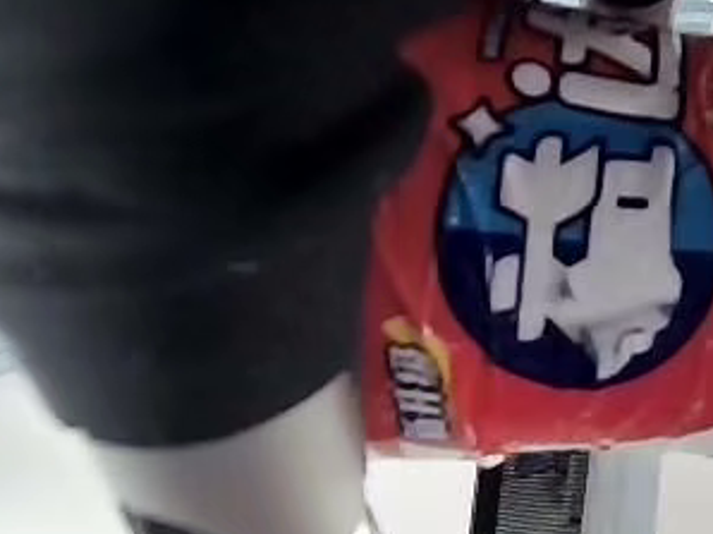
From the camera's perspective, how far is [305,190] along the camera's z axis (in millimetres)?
63

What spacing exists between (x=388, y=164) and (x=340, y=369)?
0.02m

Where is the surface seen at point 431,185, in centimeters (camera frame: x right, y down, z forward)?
(1.1, -1.2, 10.5)

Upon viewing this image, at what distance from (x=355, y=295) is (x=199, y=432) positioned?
0.02 m

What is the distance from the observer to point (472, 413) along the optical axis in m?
0.12

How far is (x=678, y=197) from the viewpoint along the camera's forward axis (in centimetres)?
9.9

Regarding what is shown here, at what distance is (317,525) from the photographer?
0.279 feet

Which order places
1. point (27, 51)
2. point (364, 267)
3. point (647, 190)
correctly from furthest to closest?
point (647, 190), point (364, 267), point (27, 51)

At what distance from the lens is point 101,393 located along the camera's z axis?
0.240 feet

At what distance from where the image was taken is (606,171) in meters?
0.08

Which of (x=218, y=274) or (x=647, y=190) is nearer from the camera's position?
(x=218, y=274)

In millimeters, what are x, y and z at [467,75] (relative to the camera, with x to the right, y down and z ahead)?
(16, -28, 104)

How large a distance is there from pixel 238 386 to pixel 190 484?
14 millimetres

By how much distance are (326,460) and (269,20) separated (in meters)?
0.05

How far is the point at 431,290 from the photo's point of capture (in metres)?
0.11

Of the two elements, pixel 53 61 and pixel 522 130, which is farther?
pixel 522 130

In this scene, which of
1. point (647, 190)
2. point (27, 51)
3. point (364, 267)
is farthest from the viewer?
point (647, 190)

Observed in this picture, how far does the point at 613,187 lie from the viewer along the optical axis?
10.0 cm

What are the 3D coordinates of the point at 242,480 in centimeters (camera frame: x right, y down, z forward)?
(-1.1, 2.2, 7.9)

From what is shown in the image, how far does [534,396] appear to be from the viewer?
0.11 m

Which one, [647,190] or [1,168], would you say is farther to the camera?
[647,190]

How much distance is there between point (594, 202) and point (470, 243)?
1.9 cm

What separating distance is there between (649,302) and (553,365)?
0.02 metres
